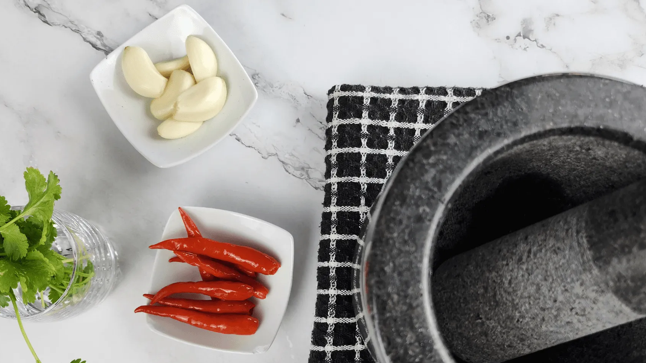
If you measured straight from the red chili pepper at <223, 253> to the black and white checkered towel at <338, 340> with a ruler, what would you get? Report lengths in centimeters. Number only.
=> 7.6
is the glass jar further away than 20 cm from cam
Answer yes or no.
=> yes
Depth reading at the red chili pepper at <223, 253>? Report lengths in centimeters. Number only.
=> 35.9
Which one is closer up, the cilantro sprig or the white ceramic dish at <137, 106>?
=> cilantro sprig
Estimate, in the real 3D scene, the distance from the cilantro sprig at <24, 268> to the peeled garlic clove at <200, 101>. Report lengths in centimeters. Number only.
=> 12.1
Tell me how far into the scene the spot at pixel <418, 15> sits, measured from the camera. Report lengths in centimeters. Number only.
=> 37.6
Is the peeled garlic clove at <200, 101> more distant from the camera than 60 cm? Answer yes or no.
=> no
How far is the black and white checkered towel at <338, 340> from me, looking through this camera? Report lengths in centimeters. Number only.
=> 33.4
